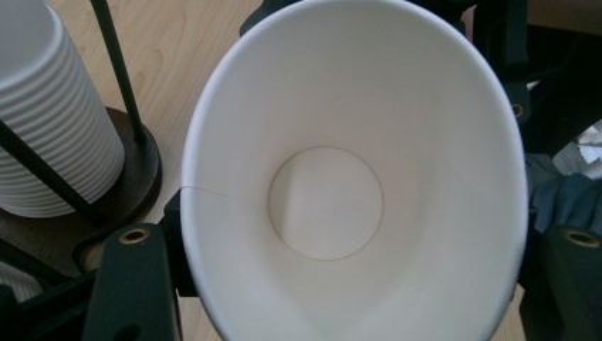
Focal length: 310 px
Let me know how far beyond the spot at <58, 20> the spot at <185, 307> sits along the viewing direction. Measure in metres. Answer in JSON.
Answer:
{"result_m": 0.05}
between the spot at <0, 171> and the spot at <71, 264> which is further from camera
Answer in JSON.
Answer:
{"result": "spot at <71, 264>"}
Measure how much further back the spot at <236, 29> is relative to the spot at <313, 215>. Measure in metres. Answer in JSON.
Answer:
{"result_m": 0.19}
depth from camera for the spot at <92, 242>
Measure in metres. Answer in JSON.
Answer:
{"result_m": 0.19}
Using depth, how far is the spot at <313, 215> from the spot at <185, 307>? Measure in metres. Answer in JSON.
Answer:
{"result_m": 0.11}
